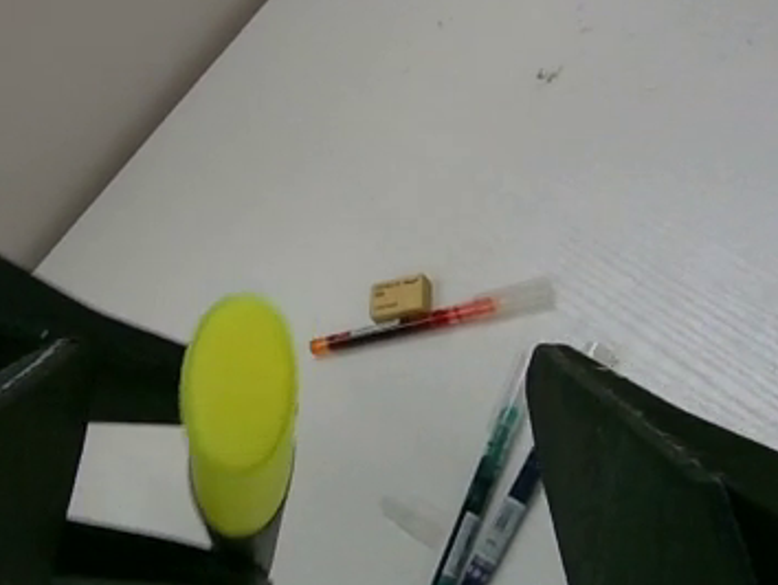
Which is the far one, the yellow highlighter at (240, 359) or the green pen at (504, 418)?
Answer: The green pen.
